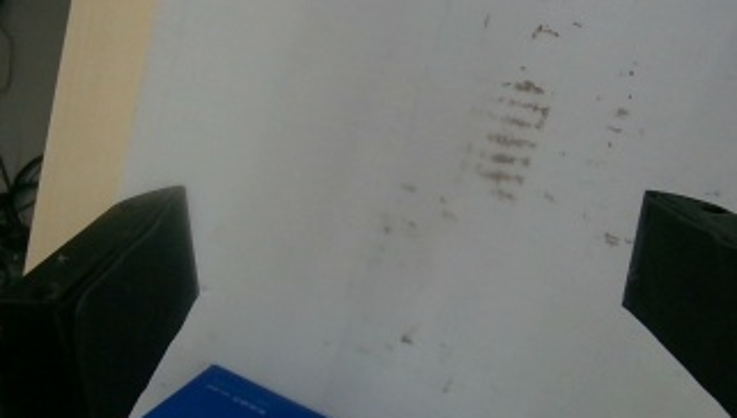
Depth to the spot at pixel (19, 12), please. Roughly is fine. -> ~45 inches
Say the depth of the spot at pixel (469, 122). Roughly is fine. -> ~12 inches
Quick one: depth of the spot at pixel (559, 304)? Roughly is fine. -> ~12 inches
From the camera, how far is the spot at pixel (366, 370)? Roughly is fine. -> ~14 inches
